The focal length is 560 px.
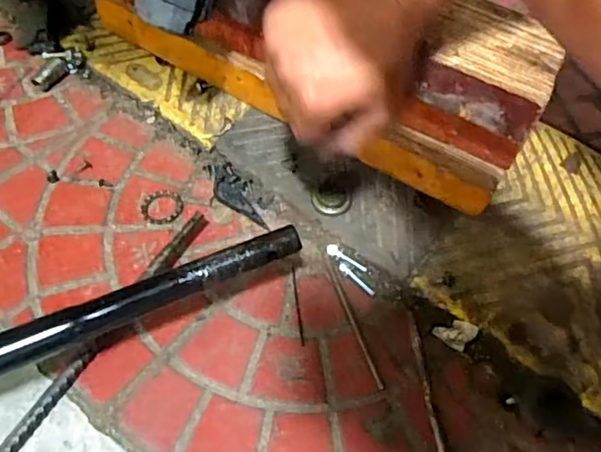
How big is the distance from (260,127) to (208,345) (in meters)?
0.239

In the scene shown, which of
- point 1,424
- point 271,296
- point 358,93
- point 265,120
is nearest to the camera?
point 358,93

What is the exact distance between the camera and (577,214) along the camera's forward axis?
1.814 feet

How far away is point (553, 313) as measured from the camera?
0.501 meters

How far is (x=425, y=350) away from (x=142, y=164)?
0.337 metres

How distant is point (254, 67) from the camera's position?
22.32 inches

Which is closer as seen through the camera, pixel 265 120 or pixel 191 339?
pixel 191 339

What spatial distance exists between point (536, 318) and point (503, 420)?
0.095 metres

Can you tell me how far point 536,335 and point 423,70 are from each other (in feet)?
0.833

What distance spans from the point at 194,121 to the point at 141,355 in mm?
255

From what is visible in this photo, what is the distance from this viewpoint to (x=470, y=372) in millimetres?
486

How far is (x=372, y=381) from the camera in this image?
18.71 inches

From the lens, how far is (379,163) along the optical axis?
541mm

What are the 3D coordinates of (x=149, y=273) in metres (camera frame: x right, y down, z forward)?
(-0.129, 0.040, 0.488)

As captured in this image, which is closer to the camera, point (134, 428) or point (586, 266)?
point (134, 428)

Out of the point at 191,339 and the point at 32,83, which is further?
the point at 32,83

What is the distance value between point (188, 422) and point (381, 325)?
0.592 feet

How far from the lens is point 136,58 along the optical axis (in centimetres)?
63.8

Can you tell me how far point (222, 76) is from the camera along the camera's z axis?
1.960ft

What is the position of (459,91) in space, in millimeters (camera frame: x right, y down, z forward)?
(133, -112, 454)

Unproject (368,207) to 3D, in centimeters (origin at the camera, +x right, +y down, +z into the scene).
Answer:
(6.8, -1.9, 55.4)

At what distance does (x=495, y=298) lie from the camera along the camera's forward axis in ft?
1.667

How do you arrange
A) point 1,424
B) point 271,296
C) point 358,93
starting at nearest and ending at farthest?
point 358,93
point 1,424
point 271,296
